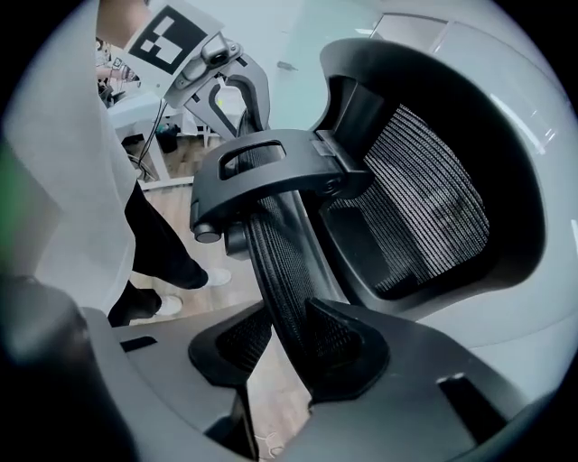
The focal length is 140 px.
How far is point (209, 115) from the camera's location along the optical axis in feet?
0.418

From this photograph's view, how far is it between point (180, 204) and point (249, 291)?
2.744 ft

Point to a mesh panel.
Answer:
(424,208)

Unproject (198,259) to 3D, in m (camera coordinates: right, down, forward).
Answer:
(-0.582, 0.187, 0.766)

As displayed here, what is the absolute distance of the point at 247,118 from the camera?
155 mm

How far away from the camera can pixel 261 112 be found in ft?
0.490

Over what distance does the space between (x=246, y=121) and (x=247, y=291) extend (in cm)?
84.7

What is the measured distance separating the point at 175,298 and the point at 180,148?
1511mm

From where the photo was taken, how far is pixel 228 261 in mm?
831

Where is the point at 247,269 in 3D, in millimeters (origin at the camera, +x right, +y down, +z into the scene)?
(-272, 257, 851)

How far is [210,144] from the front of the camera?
1289mm

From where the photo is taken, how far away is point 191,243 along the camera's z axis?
2.607 ft

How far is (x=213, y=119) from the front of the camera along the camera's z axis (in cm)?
13.3

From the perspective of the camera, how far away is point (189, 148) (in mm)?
1170
